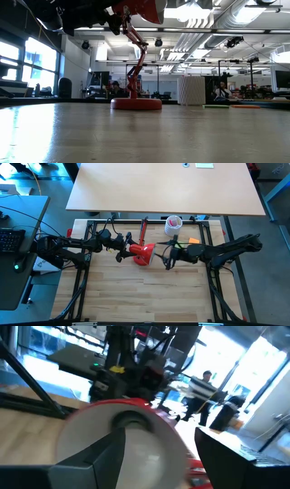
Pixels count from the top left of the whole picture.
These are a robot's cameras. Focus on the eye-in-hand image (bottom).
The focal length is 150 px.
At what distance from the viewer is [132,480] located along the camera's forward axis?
0.431ft

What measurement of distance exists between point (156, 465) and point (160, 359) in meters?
0.238

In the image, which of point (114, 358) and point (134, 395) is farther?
point (114, 358)

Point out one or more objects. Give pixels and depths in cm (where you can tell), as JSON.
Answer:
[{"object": "red lamp shade", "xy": [113, 407]}, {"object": "lightbulb", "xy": [145, 450], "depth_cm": 13.7}]

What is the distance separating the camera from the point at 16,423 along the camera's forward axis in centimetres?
48.0

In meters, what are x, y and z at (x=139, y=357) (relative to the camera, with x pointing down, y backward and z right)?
(-0.117, -0.339, -0.017)

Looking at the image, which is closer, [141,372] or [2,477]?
[2,477]

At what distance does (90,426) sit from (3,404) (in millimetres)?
592

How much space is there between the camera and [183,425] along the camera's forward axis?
107.7cm

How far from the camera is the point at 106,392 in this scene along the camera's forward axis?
0.876 ft

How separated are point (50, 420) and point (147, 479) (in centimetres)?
55.5

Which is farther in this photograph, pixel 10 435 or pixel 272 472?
pixel 10 435

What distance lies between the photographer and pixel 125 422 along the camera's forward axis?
0.458 ft

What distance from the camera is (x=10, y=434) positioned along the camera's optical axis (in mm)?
437

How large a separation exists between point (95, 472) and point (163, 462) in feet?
0.292

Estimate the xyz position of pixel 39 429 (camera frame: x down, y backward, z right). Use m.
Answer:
(0.074, -0.492, -0.366)

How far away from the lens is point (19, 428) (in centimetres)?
46.8

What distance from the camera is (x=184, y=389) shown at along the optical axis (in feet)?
7.905
